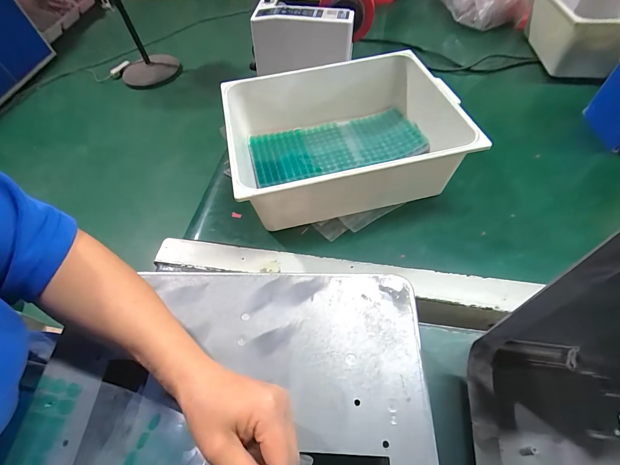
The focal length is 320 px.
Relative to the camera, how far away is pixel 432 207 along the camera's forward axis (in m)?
0.532

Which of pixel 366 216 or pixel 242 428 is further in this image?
pixel 366 216

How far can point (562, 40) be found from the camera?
0.664 m

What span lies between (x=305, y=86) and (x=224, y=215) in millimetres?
278

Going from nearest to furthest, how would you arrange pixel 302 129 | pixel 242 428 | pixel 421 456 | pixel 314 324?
pixel 242 428 < pixel 421 456 < pixel 314 324 < pixel 302 129

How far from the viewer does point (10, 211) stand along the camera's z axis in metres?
0.239

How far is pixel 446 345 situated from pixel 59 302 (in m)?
0.420

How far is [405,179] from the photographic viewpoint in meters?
0.461

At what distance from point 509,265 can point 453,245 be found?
0.261ft

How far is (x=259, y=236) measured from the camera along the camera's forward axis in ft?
1.714

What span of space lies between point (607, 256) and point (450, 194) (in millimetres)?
367

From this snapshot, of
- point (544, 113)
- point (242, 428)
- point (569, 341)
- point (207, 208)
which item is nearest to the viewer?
point (242, 428)

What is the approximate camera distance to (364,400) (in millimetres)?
269

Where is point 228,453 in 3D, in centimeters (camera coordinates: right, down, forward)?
(-5.0, 13.6, 19.8)

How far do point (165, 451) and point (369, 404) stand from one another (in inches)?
6.23

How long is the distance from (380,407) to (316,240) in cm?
28.3

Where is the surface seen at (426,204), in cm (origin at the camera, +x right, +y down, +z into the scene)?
(19.5, -4.7, 54.0)

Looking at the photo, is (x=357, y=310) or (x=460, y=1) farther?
(x=460, y=1)

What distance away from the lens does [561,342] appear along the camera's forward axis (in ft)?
1.245

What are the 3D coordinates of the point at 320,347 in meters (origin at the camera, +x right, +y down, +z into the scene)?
(0.010, 0.105, 0.293)

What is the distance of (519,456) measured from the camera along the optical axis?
350mm

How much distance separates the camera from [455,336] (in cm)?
42.3
